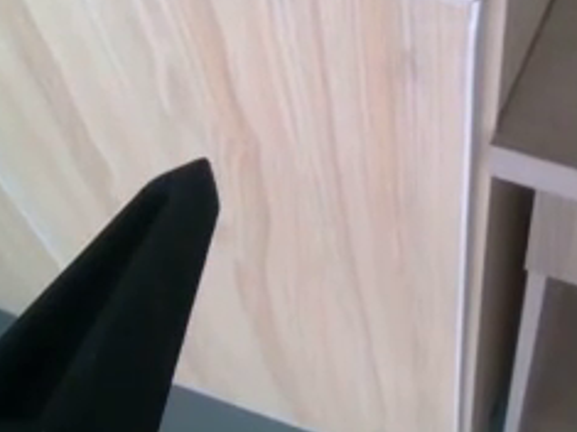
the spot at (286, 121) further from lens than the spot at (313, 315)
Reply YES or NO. NO
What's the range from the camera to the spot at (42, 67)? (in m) about 0.587m
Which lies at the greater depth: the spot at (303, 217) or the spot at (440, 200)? the spot at (303, 217)
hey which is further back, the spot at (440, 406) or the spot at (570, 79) the spot at (440, 406)
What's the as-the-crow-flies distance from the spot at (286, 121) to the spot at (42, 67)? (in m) about 0.182m
